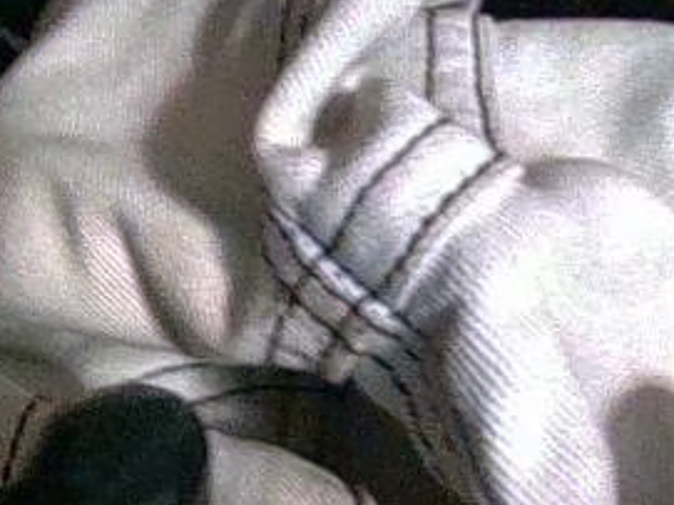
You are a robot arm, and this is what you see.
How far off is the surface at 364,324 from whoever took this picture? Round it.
11 centimeters
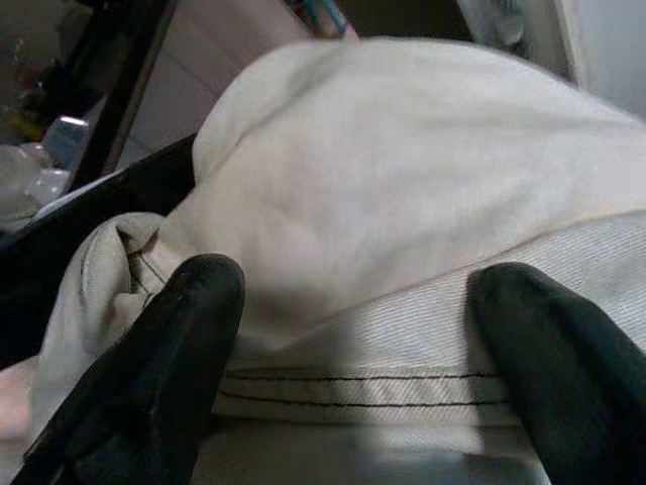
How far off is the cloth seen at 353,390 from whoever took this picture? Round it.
9 centimeters
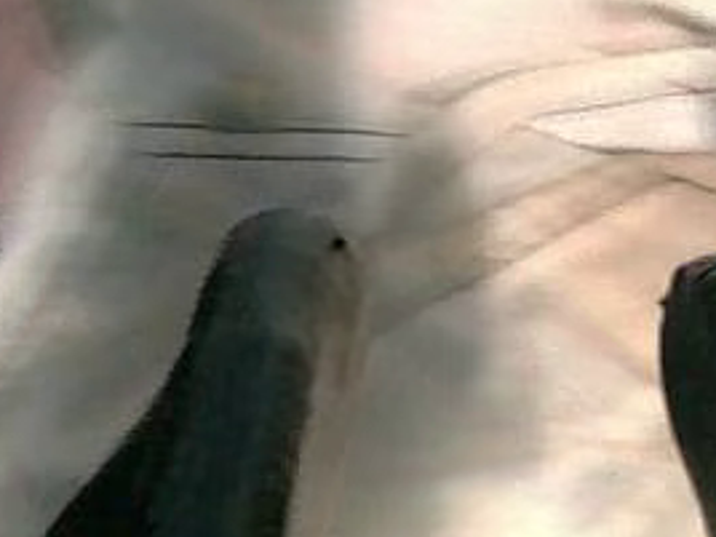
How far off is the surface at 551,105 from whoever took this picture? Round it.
26 centimeters
